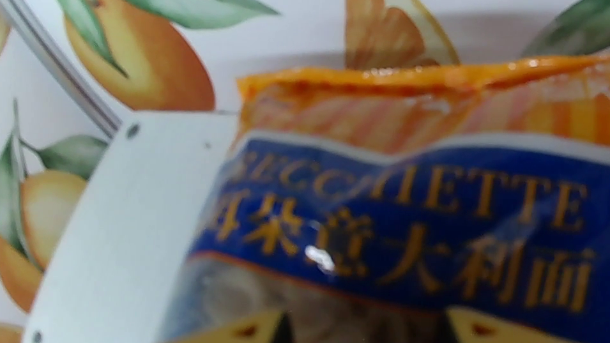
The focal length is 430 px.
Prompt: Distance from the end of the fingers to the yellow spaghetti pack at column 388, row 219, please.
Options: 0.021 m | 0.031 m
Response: 0.031 m

